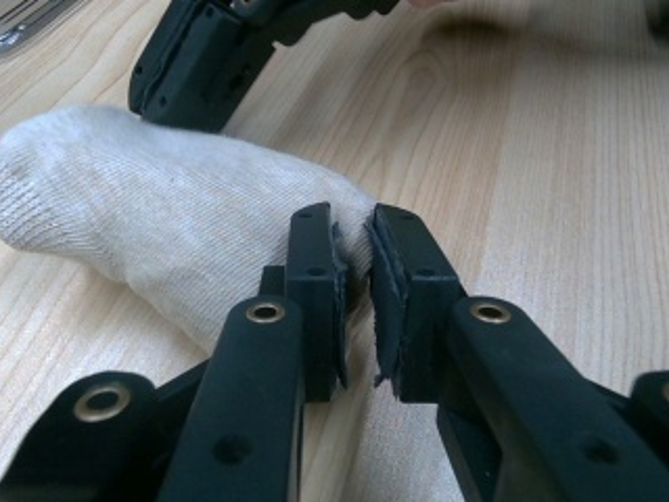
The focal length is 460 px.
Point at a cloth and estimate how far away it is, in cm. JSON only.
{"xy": [164, 203], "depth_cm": 10.1}
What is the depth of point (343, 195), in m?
0.10
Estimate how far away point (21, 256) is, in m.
0.13
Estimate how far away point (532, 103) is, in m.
0.17
